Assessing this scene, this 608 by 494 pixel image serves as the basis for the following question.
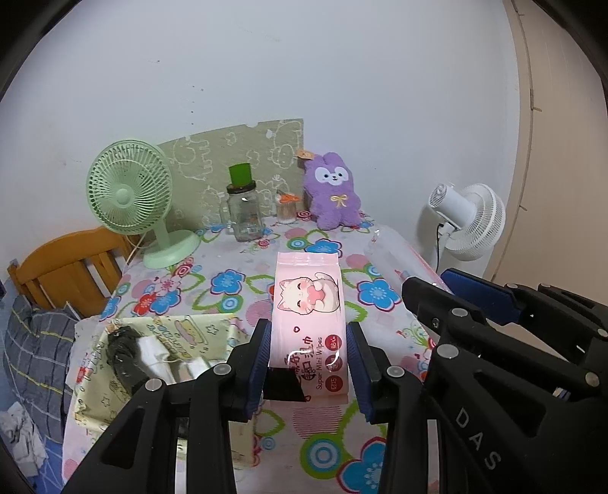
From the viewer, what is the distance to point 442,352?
57mm

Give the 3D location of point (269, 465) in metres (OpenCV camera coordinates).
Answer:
(-0.041, 0.218, 0.184)

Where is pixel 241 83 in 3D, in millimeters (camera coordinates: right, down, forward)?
(-172, -482, 462)

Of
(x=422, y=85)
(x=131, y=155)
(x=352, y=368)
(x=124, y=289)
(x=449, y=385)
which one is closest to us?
(x=449, y=385)

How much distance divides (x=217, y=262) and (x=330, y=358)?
0.455 metres

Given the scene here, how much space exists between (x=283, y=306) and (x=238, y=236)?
47.3 centimetres

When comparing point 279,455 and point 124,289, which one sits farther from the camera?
point 124,289

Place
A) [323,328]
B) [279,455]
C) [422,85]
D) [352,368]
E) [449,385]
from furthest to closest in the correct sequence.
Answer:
[422,85] → [279,455] → [323,328] → [352,368] → [449,385]

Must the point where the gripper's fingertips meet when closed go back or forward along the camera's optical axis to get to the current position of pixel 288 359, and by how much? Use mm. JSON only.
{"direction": "back", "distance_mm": 19}

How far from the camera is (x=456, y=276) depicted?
0.118m

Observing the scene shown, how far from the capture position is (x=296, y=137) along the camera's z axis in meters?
0.590

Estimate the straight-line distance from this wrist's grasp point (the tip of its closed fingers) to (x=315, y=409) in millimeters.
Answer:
177

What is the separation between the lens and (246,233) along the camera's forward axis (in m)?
0.556

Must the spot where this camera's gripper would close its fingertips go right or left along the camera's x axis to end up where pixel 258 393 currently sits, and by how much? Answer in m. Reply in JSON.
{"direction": "left", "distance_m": 0.019}

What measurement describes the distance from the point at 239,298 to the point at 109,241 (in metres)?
0.557

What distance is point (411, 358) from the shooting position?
285mm

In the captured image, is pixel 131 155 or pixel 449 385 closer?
pixel 449 385

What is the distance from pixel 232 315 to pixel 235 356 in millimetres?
166

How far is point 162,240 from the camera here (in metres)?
0.531

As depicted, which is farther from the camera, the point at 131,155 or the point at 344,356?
the point at 131,155

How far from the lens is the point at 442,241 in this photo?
0.720 meters

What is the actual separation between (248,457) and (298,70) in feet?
2.557

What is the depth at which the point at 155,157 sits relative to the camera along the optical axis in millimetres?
352

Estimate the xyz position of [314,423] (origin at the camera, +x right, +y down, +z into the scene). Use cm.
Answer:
(1.0, 18.3, 22.8)

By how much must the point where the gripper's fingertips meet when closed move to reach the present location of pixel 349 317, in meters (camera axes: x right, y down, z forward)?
(0.069, 0.047, 0.231)

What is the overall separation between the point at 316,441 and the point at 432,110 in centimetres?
93.5

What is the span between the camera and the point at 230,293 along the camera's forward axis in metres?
0.421
